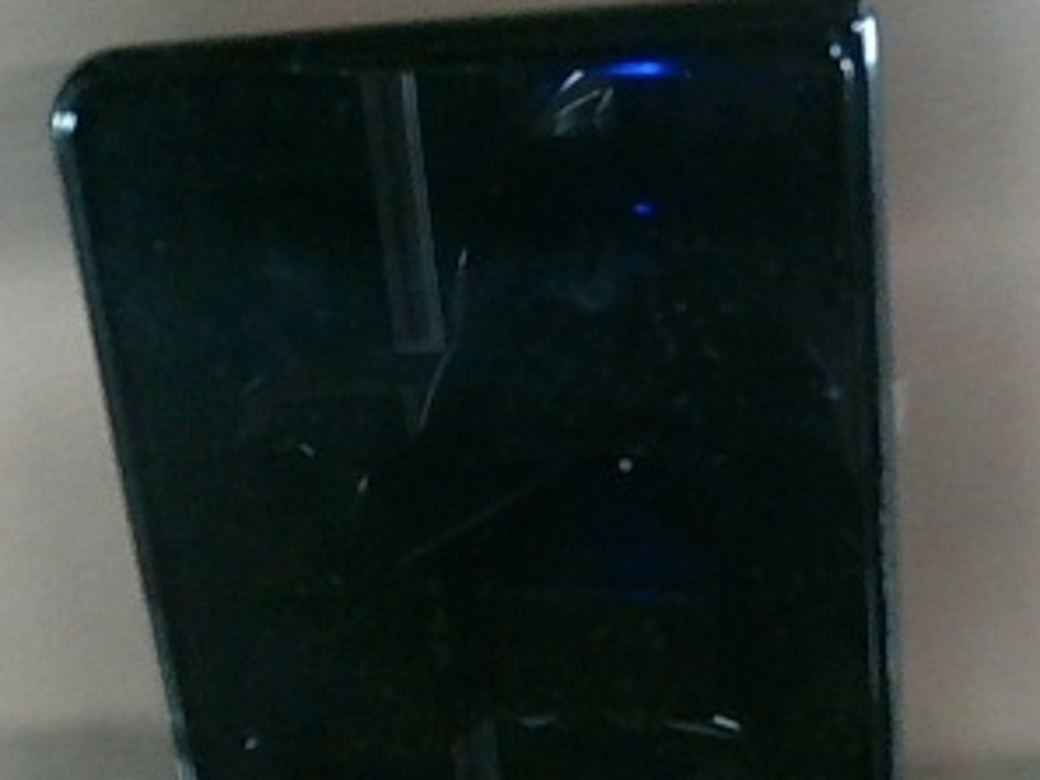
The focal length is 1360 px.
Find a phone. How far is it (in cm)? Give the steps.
Position in the image: (491, 313)
Edges: (157, 614), (888, 590)
Apparent span = sqrt((888 - 157)**2 + (614 - 590)**2) = 731 px
True span ~ 7.0 cm
Distance = focal length * true span / apparent span = 1360 * 7.0 / 731 = 13.0 cm
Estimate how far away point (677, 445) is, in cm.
12.3
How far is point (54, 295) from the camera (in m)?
0.134
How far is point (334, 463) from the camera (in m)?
0.125
